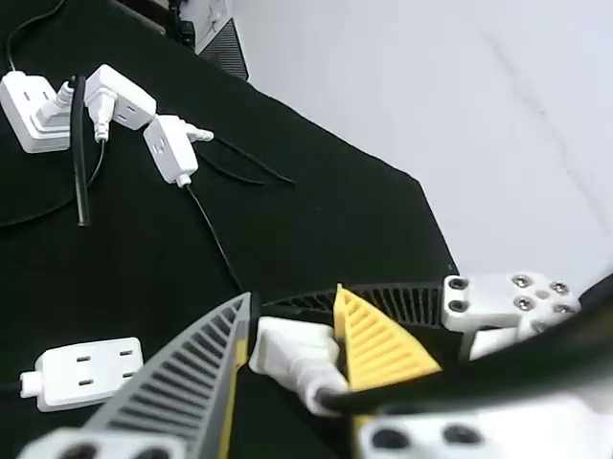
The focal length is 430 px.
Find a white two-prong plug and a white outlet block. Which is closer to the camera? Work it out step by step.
White two-prong plug: at (287, 352), depth ≈ 10.3 cm
White outlet block: at (82, 372), depth ≈ 22.2 cm
Compare the depths: 10.3 < 22.2
Closer: white two-prong plug
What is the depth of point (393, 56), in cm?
90.7
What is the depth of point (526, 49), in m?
0.73
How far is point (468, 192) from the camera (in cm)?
76.5
